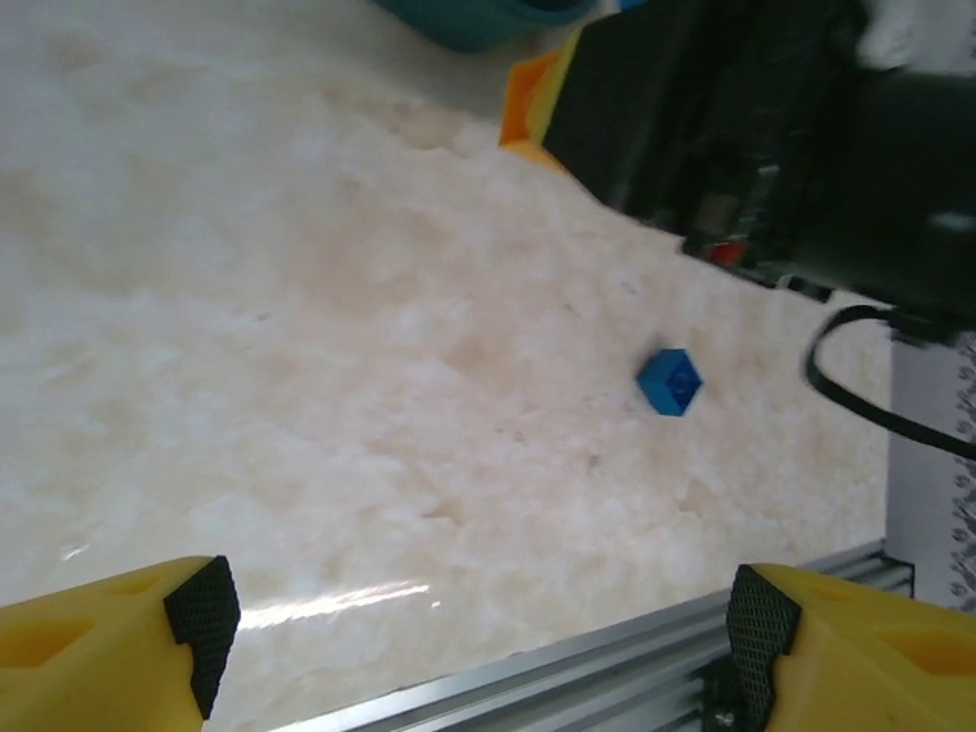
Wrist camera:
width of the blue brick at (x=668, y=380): 3.8 cm.
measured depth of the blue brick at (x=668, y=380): 37.5 cm.
